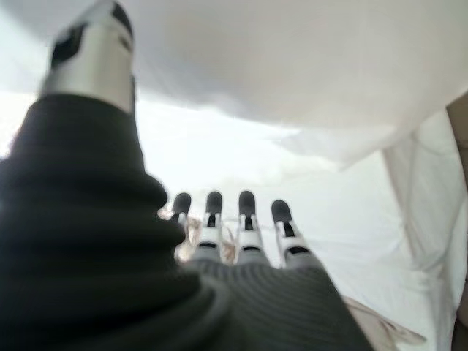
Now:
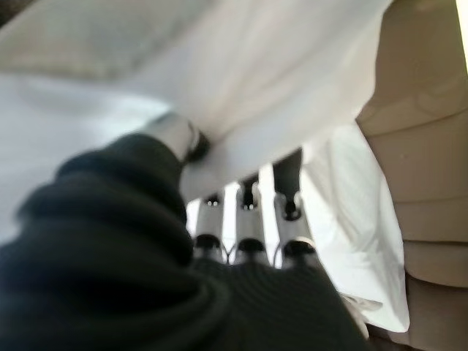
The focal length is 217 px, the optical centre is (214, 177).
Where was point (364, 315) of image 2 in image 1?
[398, 348]
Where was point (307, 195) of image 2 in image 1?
[380, 192]
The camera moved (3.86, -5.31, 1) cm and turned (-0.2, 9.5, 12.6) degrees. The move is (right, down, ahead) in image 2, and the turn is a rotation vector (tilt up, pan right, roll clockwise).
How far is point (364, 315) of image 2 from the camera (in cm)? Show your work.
Same point in image 1: (398, 348)
Lens distortion: too large to triangulate
Estimated depth ≈ 60.2 cm
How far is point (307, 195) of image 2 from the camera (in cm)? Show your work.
Same point in image 1: (380, 192)
Lens distortion: small
Corrected for the turn = (380, 192) rotated by (0.2, -9.5, -12.6) degrees = (328, 161)
Parallax in y = 161 - 195 = -34 px
Pixels from centre = 161 - 177 = -16 px
Depth = (focal length × move down - pixels from centre × move ahead) / parallax = (217 × (-5.31) - (-16) × 1) / (-34) = (-1152.27 - (-16)) / (-34) = -1136.27 / (-34) = 33.4 cm
